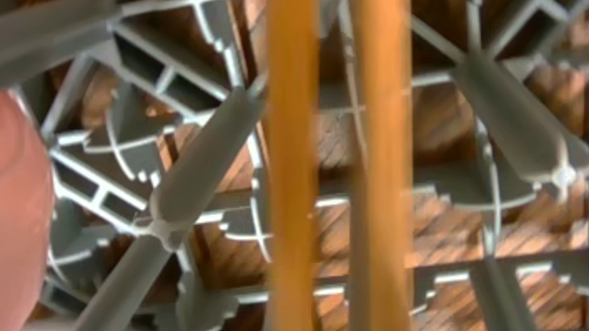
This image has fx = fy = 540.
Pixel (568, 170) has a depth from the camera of 93 mm.
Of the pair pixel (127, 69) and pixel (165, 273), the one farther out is pixel (165, 273).
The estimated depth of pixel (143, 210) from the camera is 198 mm.
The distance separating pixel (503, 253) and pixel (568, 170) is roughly 110 mm.
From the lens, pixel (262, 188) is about 190 mm away.
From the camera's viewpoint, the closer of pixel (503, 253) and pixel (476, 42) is pixel (476, 42).
